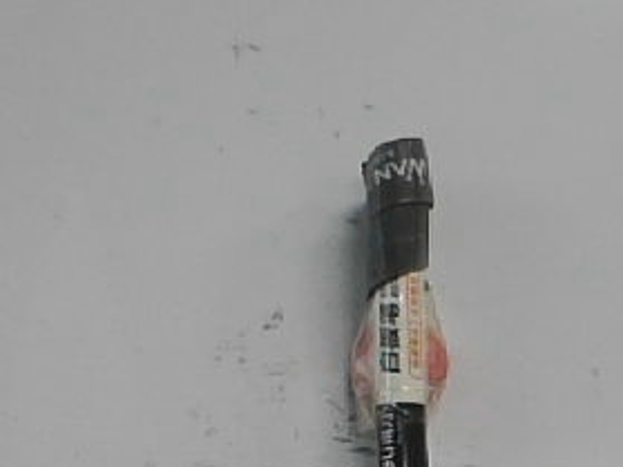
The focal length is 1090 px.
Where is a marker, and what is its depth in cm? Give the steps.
Location: (400, 349)
Edge pixels: (360, 335), (441, 335)
Span in the image = 441 - 360 = 81 px
True span ≈ 2.4 cm
Distance = focal length * true span / span in the image = 1090 * 2.4 / 81 = 32.3 cm
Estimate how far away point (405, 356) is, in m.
0.317
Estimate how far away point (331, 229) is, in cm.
35.2
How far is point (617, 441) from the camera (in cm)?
33.8
